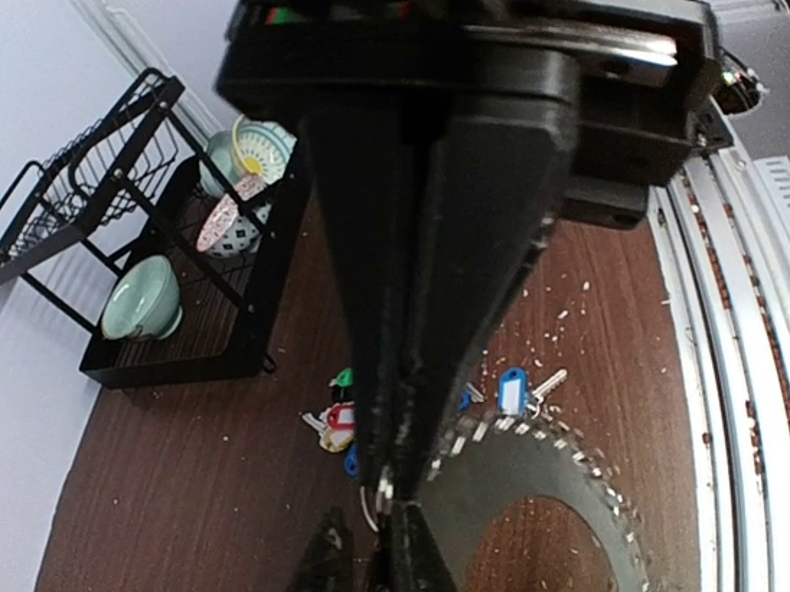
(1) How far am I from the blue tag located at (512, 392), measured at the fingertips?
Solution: 10.9 in.
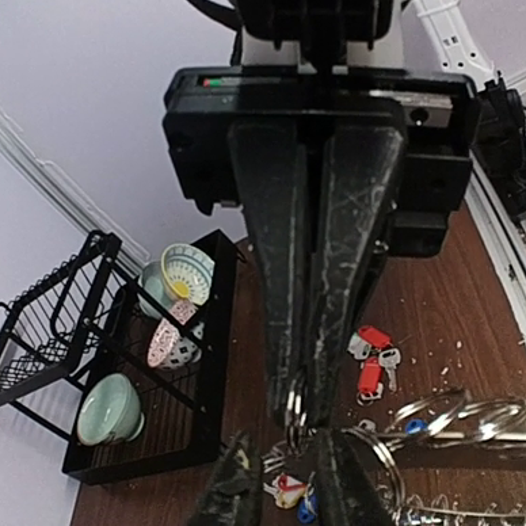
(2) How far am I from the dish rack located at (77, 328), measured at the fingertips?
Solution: 15.4 in.
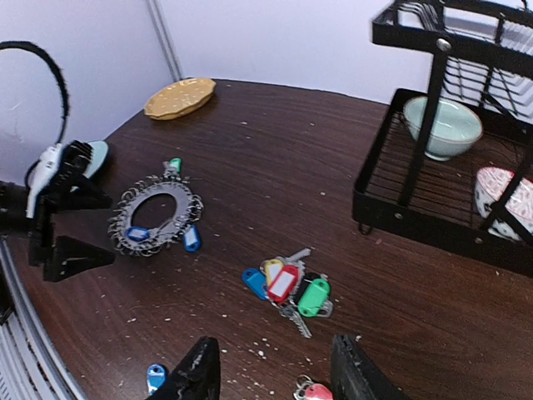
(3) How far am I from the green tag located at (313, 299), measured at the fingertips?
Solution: 8.2 in.
